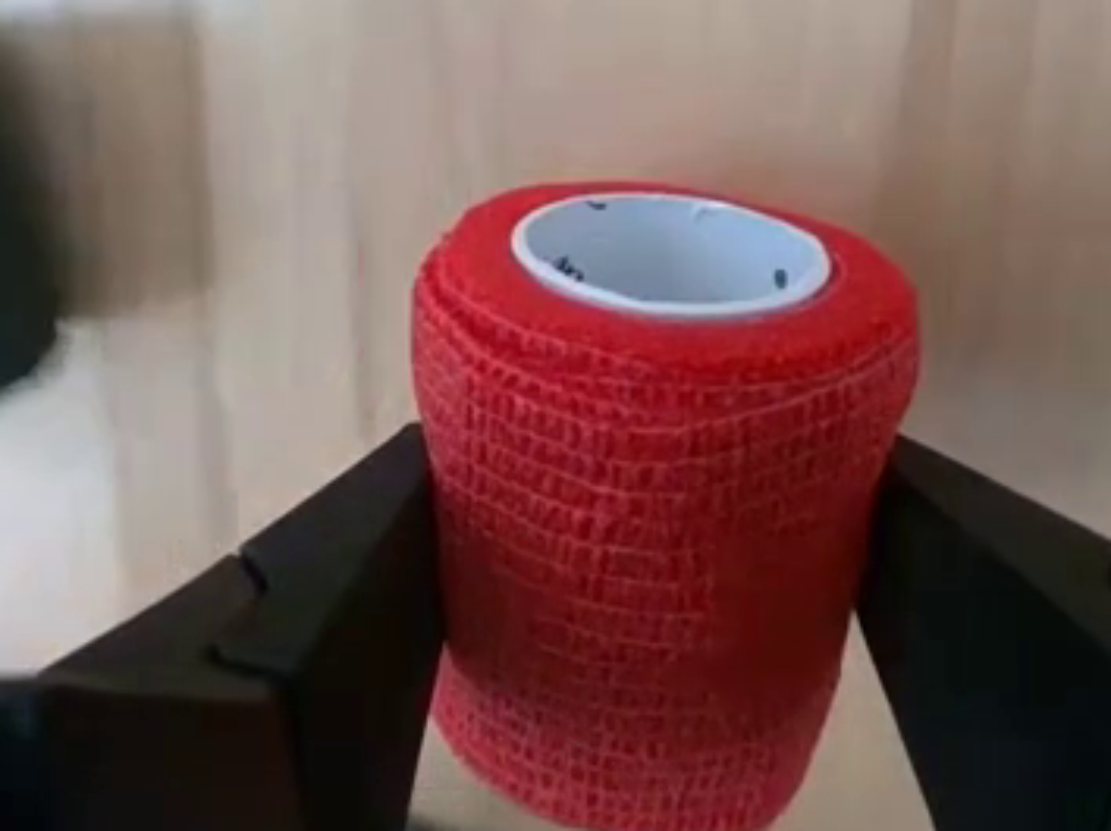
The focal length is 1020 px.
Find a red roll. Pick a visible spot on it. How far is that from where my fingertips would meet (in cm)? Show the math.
Where the fingertips would meet: at (658, 474), depth: about 10.9 cm
Red roll: at (666, 490), depth: about 8.0 cm
Ahead = object depth - fingertip depth = 8.0 - 10.9 = -2.9 cm
Right of the fingertips: about -0.2 cm
Down from the fingertips: about -0.4 cm
Total distance = sqrt(ahead^2 + right^2 + down^2) = sqrt((-2.9)^2 + (-0.2)^2 + (-0.4)^2) = 2.9 cm
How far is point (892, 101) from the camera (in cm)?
11.2
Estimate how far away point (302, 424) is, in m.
0.154
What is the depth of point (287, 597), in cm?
6.8
